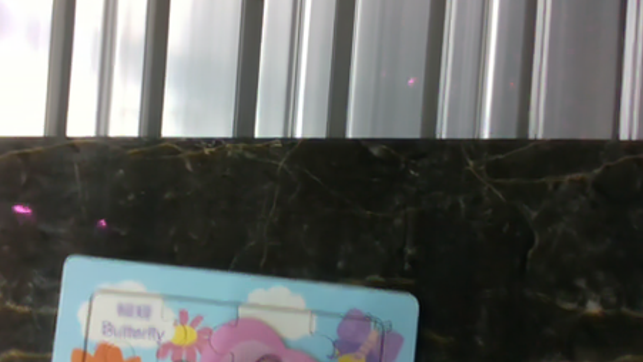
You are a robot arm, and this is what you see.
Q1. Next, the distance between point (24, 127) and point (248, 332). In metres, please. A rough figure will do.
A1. Point (24, 127) and point (248, 332) sit about 0.13 metres from each other.

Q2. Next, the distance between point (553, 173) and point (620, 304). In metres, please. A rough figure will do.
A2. Point (553, 173) and point (620, 304) sit about 0.06 metres from each other.

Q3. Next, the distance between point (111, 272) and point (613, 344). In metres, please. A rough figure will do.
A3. Point (111, 272) and point (613, 344) sit about 0.21 metres from each other.

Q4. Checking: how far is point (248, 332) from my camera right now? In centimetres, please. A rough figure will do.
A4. In this image, the depth of point (248, 332) is roughly 26 centimetres.

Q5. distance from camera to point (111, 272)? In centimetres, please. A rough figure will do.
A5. The range from the camera to point (111, 272) is 26 centimetres.

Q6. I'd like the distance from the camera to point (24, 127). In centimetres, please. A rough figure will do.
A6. From the lens, point (24, 127) is about 27 centimetres away.

